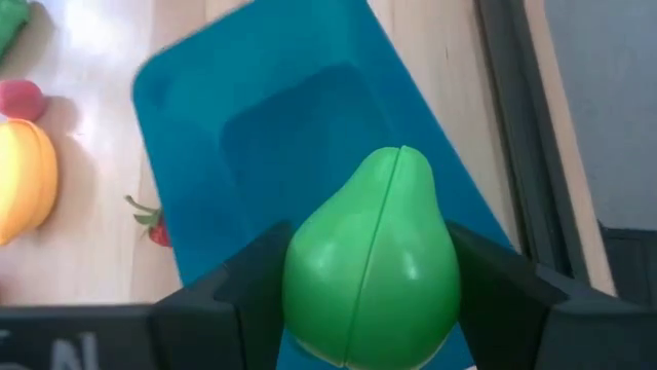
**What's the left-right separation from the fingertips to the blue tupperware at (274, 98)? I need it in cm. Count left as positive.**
4

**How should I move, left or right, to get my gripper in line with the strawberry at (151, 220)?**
left

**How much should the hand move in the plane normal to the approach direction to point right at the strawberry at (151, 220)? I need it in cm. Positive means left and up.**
[13, -4]

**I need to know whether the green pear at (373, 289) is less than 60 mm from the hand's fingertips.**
Yes.

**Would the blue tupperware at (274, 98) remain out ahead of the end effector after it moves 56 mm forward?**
Yes.

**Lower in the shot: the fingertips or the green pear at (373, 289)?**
The green pear at (373, 289).

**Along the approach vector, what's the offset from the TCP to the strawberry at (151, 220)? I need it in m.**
0.10

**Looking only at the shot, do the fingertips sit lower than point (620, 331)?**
No.

